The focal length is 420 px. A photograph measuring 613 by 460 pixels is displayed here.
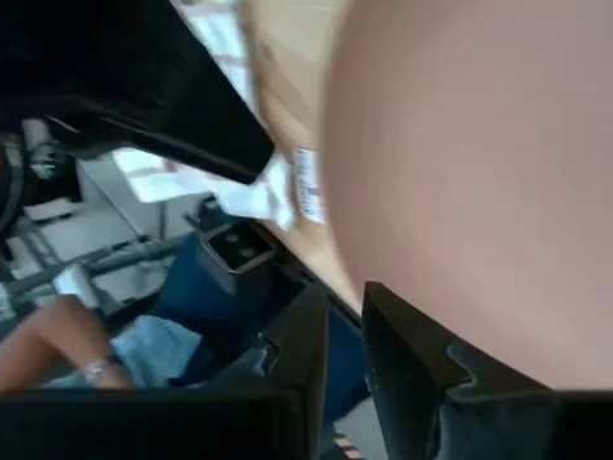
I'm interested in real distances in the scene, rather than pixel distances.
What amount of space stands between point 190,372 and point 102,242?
8.727ft

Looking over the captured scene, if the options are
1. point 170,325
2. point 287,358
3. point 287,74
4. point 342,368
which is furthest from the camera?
point 170,325

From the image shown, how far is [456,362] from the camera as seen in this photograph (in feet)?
0.207

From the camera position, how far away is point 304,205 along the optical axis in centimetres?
28.5

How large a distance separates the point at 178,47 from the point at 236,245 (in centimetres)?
20.8

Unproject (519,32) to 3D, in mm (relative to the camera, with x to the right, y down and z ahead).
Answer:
(79, -73, 152)

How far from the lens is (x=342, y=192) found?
14.2 cm

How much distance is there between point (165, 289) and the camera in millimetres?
830

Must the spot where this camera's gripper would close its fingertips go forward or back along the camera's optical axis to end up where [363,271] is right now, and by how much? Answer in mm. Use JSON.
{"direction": "forward", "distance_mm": 39}

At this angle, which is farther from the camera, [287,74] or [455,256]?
[287,74]

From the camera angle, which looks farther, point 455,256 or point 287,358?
point 455,256

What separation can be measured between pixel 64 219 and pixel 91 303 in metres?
2.948

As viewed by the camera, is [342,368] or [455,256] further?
[342,368]

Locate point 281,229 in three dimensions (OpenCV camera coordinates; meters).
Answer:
(-0.019, -0.001, 0.316)

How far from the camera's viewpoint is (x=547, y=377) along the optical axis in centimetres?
15.0

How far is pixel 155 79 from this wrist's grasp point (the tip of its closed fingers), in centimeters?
7.9

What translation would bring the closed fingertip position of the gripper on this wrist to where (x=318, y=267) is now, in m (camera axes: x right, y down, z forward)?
(-0.003, 0.009, 0.193)

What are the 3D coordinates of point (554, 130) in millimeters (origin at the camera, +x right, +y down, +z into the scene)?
(94, -37, 155)

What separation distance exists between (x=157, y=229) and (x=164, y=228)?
118 mm

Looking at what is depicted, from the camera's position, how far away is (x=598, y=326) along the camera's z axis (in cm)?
15.4

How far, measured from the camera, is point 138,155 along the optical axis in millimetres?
379

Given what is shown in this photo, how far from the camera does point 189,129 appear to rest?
118 mm

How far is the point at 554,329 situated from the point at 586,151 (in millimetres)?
68

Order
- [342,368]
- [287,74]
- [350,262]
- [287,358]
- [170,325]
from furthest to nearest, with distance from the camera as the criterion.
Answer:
[170,325]
[342,368]
[287,74]
[350,262]
[287,358]

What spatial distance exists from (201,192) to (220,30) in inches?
5.35

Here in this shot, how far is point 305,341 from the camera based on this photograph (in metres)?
0.069

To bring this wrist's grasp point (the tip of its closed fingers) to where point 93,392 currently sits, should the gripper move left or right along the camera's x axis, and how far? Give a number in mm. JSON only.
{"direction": "left", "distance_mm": 30}
